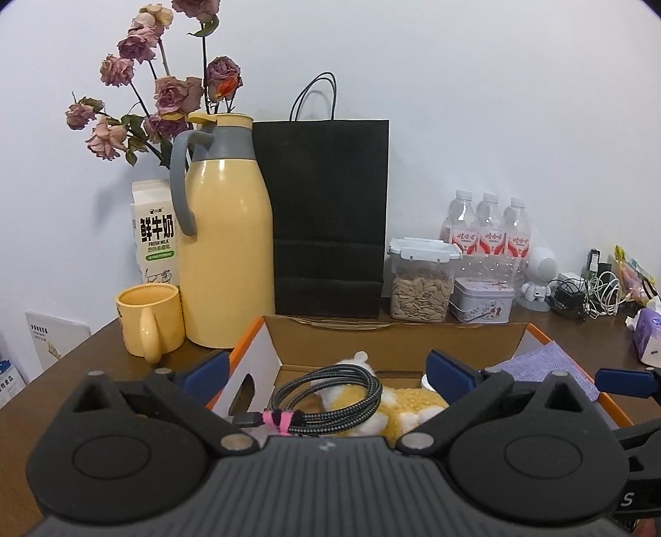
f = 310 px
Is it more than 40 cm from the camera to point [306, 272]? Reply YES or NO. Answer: YES
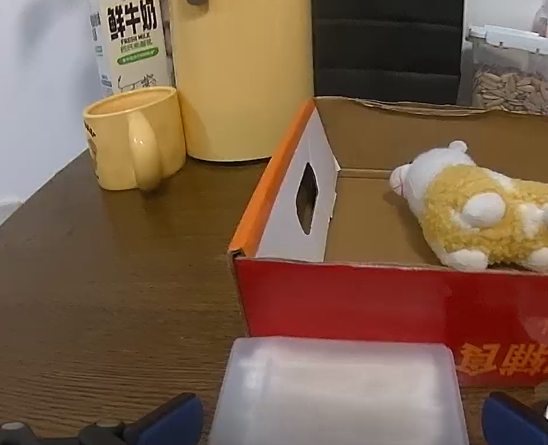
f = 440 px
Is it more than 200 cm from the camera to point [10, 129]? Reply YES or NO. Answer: NO
